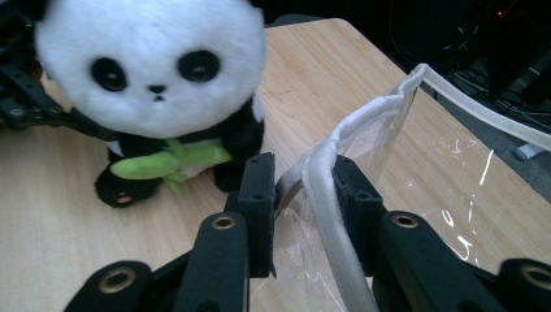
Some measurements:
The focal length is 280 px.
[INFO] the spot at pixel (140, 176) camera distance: 20.2 cm
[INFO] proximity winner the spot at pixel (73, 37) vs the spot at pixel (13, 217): the spot at pixel (73, 37)
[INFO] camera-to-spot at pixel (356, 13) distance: 137.5 cm
